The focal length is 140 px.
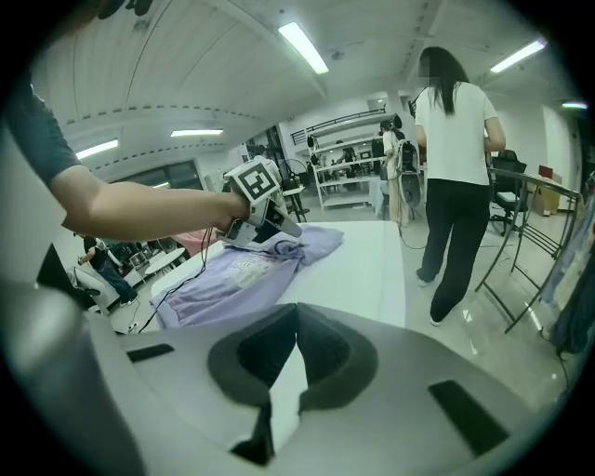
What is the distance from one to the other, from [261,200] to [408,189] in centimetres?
205.5

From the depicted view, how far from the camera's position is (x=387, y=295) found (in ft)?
0.67

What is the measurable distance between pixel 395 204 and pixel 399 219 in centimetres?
25.9

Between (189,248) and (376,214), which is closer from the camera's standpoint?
(189,248)

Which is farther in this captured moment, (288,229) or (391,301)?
(288,229)

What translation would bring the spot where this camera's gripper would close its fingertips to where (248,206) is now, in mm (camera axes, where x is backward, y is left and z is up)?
(-130, 76, 103)

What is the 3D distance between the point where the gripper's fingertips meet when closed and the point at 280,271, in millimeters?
208

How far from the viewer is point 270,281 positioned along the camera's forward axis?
289 millimetres

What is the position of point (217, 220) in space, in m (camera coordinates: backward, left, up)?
(-0.224, 0.137, 0.025)

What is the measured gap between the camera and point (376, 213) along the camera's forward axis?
6.716 ft

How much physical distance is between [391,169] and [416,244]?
1.01 meters

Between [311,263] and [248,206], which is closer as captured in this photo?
[248,206]

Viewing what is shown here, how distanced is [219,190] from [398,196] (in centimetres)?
439.6

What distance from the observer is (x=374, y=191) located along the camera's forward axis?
212.4cm

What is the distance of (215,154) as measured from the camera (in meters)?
4.06

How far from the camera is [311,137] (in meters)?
2.75

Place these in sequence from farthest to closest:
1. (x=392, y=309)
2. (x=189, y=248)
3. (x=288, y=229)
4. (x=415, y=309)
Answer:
(x=189, y=248) > (x=415, y=309) > (x=288, y=229) > (x=392, y=309)

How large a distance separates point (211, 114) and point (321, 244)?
3617 mm

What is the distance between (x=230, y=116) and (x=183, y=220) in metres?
3.85

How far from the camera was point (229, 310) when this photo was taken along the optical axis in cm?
23.3

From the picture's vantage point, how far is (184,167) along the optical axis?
348.0 cm

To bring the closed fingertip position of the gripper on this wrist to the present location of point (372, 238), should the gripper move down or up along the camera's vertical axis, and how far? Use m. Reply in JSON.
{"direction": "up", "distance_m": 0.044}

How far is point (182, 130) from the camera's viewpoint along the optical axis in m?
1.81

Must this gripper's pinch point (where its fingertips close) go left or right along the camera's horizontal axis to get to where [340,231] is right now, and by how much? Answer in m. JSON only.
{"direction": "right", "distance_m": 0.139}

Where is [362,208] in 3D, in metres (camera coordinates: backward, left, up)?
(-2.923, -1.467, 0.591)

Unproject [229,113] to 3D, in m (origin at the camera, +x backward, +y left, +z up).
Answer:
(-2.457, 1.540, 2.805)

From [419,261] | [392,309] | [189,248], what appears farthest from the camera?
[189,248]
